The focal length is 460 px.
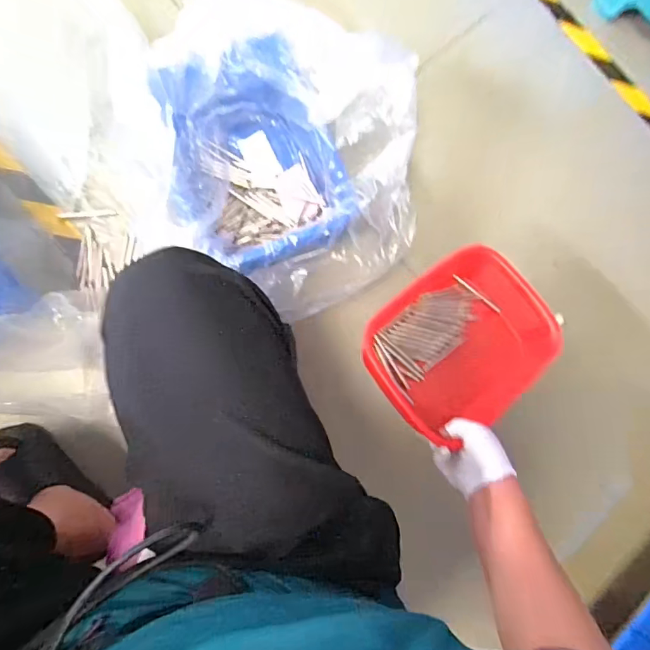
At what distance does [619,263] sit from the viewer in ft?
3.347

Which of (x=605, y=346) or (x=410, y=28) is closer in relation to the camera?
(x=410, y=28)

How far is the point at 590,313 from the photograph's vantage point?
1087mm

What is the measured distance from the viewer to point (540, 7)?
0.877m

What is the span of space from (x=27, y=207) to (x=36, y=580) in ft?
1.780

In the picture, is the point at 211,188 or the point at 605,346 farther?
the point at 605,346

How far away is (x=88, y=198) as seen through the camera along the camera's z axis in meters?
0.789

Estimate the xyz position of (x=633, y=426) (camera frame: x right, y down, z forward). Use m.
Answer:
(0.652, 0.214, 0.963)

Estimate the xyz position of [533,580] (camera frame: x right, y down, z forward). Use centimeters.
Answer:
(19.9, 24.4, 43.5)

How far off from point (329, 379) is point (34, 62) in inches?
31.83

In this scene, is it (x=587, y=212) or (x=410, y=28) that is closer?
(x=410, y=28)

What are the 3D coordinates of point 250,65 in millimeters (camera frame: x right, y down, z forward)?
(-111, -386, 678)

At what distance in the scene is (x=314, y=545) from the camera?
1.243 ft

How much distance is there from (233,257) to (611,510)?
88.7cm

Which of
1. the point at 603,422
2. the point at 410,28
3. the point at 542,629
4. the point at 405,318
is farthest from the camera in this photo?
the point at 603,422

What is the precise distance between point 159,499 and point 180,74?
0.570 m

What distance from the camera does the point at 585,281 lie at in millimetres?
1084

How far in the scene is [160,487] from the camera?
379 millimetres

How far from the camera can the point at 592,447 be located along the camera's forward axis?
3.348 feet

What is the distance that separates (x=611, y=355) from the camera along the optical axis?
1042mm

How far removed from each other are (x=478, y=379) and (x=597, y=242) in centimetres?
58.1

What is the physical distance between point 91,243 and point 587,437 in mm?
1104

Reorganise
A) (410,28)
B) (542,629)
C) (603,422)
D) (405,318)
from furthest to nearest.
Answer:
(603,422) → (410,28) → (405,318) → (542,629)
